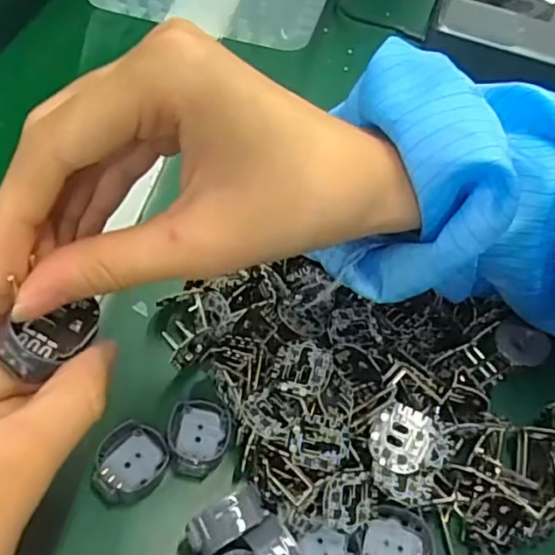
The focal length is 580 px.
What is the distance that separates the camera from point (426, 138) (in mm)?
174

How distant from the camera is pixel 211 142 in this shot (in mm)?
150

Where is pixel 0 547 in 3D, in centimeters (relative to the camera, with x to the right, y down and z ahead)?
(-5.6, 5.4, 11.8)

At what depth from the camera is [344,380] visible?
242mm

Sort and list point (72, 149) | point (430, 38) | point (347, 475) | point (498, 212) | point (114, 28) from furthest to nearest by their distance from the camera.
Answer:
1. point (114, 28)
2. point (430, 38)
3. point (347, 475)
4. point (498, 212)
5. point (72, 149)

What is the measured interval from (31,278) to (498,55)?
35.2cm

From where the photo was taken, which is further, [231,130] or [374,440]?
[374,440]

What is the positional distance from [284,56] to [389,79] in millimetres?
265

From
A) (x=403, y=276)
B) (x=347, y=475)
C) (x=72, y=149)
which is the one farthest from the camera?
(x=347, y=475)

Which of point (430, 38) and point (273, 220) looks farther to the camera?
point (430, 38)

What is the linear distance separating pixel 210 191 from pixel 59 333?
0.060m

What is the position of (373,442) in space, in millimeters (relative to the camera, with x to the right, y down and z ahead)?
(36, 62, 229)

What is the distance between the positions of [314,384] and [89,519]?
9.9 cm

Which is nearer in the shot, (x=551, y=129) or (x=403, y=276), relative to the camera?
(x=403, y=276)

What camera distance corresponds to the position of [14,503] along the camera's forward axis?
0.124 meters

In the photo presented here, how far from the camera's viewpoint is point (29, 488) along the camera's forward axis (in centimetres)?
12.8

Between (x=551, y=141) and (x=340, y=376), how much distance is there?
0.129 metres

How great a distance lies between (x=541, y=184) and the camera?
226 mm

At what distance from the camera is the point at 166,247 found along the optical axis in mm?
159

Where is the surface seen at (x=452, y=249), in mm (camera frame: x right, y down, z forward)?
(54, -9, 186)

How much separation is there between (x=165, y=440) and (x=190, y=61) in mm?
155

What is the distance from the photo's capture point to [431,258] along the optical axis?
0.620 feet

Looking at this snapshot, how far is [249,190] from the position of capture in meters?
0.156
